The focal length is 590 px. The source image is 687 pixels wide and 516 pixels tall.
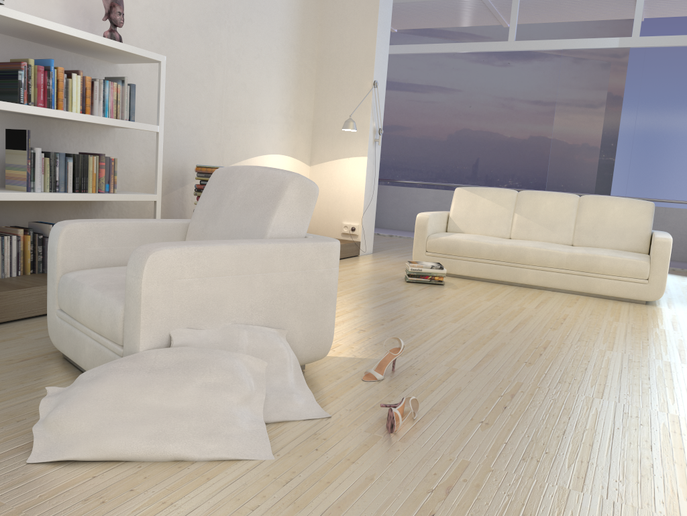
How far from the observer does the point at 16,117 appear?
142 inches

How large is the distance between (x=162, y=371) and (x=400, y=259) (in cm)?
495

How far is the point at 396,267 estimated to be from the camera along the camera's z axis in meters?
5.96

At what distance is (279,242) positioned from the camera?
224 centimetres

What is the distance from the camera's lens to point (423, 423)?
2099 millimetres

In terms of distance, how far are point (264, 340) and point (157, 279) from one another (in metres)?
0.47

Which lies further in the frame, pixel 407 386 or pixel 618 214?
pixel 618 214

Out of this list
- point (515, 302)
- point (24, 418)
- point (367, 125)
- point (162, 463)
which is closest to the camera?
point (162, 463)

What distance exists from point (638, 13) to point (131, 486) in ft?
26.6

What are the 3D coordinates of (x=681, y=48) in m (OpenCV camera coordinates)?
(4.14, -2.56, 7.28)

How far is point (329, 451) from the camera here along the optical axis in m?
1.83

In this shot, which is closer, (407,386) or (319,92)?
(407,386)

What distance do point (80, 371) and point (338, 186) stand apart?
4.57 meters

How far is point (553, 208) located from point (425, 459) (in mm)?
4375

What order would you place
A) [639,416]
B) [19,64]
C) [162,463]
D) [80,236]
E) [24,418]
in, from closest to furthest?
[162,463] → [24,418] → [639,416] → [80,236] → [19,64]

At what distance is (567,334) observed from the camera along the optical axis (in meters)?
3.62

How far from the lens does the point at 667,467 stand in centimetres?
190

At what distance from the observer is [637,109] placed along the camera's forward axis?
297 inches

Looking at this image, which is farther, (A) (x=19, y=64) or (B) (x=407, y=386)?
(A) (x=19, y=64)

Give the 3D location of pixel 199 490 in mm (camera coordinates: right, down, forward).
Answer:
(-375, 606, 1552)

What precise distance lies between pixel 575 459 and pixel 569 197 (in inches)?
166

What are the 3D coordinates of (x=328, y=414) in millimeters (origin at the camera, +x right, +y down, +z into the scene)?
(-53, 553, 2102)

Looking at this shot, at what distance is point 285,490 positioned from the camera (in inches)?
62.3
